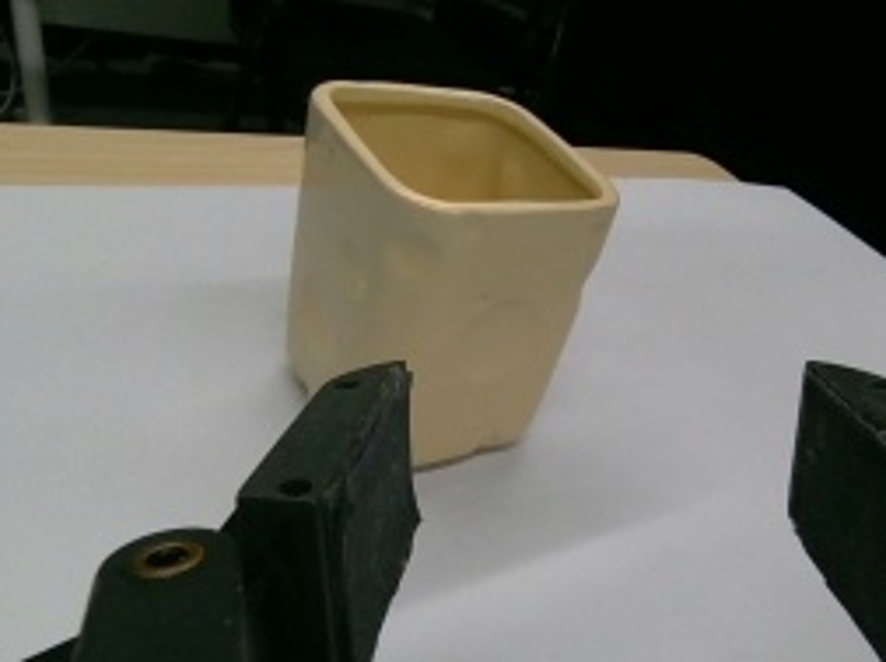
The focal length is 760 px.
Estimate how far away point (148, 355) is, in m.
0.284
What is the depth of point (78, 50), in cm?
162.8
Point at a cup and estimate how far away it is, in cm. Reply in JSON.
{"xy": [428, 274], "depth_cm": 21.6}
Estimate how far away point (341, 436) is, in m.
0.086
